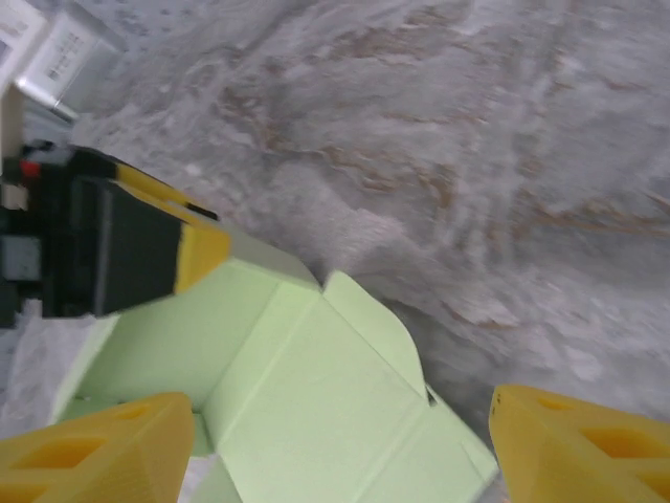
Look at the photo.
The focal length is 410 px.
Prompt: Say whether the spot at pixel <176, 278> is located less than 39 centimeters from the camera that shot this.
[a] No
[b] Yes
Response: b

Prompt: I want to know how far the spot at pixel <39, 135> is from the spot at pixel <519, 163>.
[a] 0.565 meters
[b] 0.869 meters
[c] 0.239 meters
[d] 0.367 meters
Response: b

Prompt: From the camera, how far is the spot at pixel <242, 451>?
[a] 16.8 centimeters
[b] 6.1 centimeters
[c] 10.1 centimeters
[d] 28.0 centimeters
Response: d

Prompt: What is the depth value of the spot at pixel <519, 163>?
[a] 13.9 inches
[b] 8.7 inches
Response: b

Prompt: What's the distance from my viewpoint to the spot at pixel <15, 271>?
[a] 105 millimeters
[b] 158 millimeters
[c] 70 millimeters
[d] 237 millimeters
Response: b

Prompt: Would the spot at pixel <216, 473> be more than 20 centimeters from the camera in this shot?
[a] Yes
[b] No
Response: a

